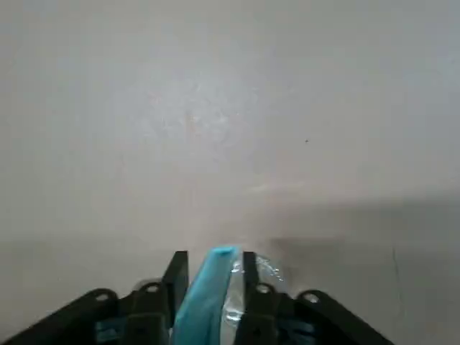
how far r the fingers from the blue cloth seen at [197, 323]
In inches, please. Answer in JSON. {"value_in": 1.4}
